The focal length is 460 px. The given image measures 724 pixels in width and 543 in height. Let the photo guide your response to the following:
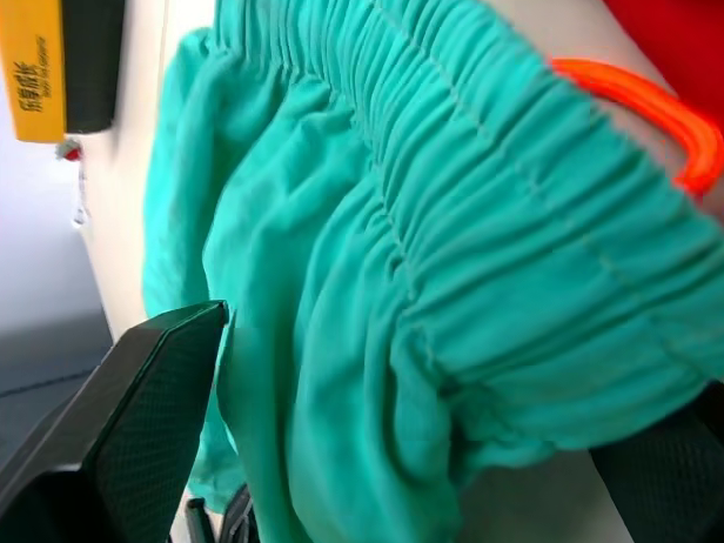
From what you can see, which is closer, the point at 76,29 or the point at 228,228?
the point at 228,228

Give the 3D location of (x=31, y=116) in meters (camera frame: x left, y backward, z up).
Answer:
(0.315, -0.434, 0.147)

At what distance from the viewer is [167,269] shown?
0.440 ft

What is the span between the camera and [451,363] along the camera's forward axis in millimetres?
61

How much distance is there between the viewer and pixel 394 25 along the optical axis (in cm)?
7.4

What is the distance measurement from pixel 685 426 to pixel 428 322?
0.037m

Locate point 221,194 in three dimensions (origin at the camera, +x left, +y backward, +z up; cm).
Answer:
(3.8, -12.4, 2.1)

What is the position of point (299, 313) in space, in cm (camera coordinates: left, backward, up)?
(1.3, -9.3, -0.8)

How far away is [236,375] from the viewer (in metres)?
0.092

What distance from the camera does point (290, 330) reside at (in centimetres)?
9.4

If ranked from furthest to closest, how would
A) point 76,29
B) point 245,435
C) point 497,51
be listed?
1. point 76,29
2. point 245,435
3. point 497,51

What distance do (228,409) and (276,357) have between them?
14mm

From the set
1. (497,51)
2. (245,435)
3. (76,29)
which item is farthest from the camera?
(76,29)

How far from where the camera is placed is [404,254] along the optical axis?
0.226 feet

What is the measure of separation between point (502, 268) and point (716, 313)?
31 millimetres

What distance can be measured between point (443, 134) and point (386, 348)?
1.25 inches

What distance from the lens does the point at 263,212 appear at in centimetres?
10.1

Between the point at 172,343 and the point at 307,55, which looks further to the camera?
the point at 307,55

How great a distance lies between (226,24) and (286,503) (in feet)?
0.363

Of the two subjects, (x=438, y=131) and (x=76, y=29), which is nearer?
(x=438, y=131)

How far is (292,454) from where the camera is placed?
80mm

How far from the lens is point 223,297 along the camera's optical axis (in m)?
0.106

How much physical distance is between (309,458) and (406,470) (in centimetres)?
1.7
